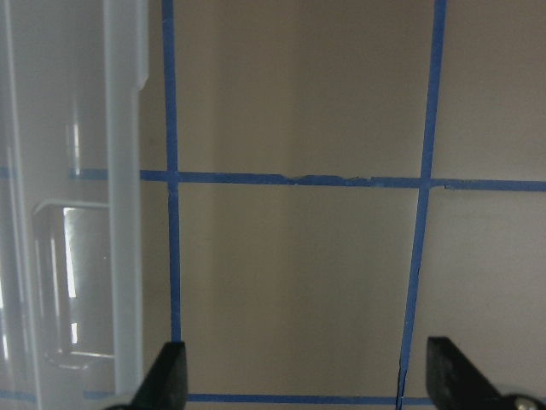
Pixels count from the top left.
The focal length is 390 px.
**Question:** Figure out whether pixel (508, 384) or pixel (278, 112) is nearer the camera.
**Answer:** pixel (278, 112)

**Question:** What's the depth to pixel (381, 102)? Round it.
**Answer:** about 0.36 meters

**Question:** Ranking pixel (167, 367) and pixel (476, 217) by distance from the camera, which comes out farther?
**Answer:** pixel (476, 217)

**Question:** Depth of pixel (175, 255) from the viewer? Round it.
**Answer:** about 0.39 meters

